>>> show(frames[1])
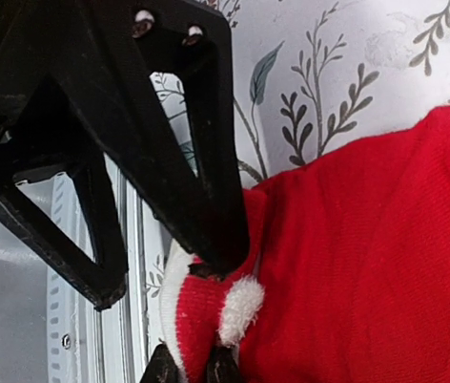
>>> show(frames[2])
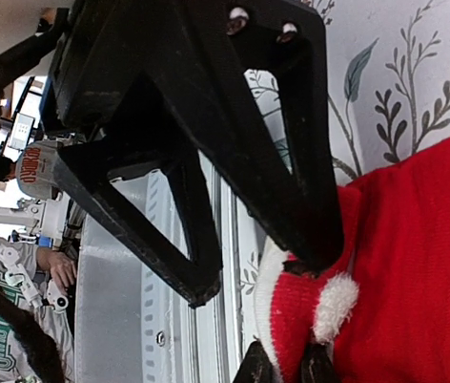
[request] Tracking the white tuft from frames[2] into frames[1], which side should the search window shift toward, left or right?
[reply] left
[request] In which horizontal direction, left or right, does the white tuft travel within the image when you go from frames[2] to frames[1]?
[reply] left
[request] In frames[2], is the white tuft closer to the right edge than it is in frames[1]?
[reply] yes
